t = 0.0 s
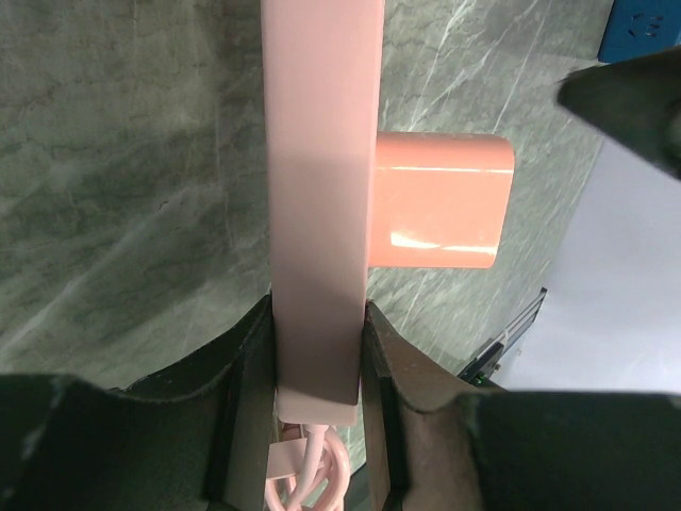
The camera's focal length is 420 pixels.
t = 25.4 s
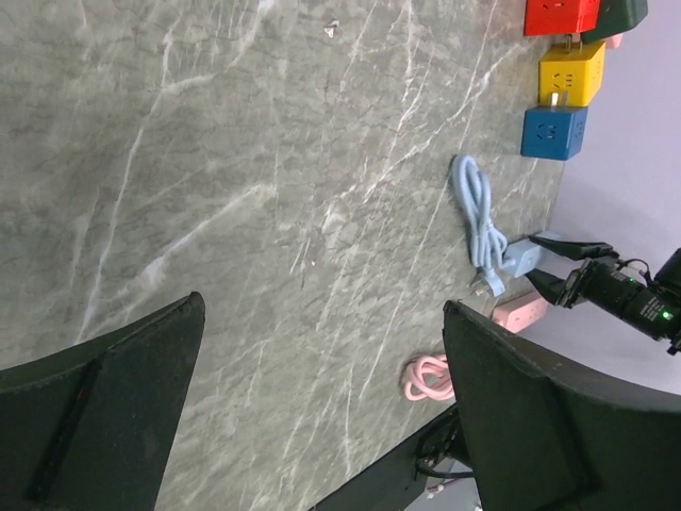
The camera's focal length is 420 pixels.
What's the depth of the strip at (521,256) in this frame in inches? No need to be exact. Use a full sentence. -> Seen from the camera, the strip at (521,256) lies at a depth of 23 inches.
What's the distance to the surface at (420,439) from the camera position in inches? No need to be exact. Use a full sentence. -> The camera's distance to the surface at (420,439) comes out to 22 inches.
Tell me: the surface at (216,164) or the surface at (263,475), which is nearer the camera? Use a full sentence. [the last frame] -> Of the surface at (216,164) and the surface at (263,475), the shallower in depth is the surface at (216,164).
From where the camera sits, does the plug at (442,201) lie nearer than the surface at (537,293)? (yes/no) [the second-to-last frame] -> yes
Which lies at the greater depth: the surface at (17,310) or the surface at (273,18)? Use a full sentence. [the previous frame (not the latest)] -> Checking the surface at (17,310) against the surface at (273,18), the farther from the camera turns out to be the surface at (17,310).
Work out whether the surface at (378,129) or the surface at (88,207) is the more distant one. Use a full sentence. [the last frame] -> Of the surface at (378,129) and the surface at (88,207), the camera is farther from the surface at (378,129).
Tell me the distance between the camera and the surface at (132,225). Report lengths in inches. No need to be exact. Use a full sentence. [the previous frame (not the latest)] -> The camera sees the surface at (132,225) at a depth of 5 inches.
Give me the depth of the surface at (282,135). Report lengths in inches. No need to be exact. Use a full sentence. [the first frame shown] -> Relative to the camera, the surface at (282,135) sits at a depth of 4 inches.
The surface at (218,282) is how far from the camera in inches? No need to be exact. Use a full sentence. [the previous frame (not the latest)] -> By my estimate, the surface at (218,282) is 6 inches from the camera.
